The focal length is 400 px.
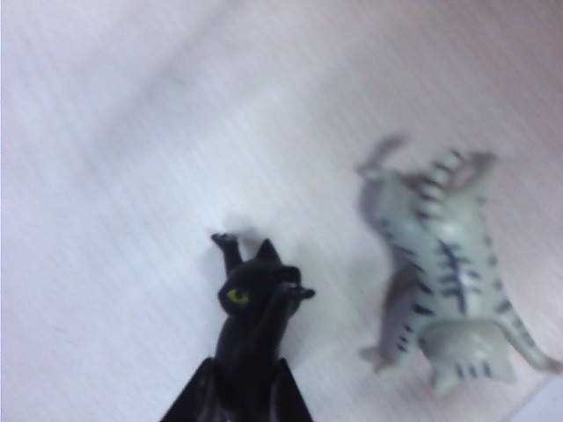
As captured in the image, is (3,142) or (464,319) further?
(3,142)

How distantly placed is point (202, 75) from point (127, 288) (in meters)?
0.066

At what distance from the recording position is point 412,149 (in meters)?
0.106

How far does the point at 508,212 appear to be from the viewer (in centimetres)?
10.4

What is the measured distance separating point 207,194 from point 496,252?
0.261 ft

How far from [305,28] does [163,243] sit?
0.072 meters

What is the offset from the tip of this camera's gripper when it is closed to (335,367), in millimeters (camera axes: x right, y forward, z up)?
(23, 16, -7)

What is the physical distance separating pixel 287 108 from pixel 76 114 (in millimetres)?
63

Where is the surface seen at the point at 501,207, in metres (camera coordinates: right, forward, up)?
(0.056, 0.104, 0.001)

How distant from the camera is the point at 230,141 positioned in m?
0.113

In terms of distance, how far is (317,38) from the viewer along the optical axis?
0.108 metres

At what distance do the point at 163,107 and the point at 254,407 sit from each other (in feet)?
0.270

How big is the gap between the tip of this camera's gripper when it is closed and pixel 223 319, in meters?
0.023

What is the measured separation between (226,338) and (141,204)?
1.98 inches

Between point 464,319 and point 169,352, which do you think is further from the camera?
point 169,352

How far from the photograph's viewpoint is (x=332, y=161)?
0.358ft

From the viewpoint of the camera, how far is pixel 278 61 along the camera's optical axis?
0.110 meters

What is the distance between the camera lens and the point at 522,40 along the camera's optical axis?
0.332 ft

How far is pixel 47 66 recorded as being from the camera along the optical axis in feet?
0.391

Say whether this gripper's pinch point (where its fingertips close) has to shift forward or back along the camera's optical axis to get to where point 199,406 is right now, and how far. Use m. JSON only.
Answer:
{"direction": "back", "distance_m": 0.020}

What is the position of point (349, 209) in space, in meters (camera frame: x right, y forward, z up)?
(0.017, 0.109, 0.000)

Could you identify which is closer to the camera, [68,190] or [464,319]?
[464,319]

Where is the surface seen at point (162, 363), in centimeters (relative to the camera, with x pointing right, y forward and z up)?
(-3.7, 11.9, -4.6)

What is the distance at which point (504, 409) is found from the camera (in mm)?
106

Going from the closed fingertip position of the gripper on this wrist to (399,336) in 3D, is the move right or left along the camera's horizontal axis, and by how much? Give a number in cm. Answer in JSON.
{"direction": "right", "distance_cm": 4.0}
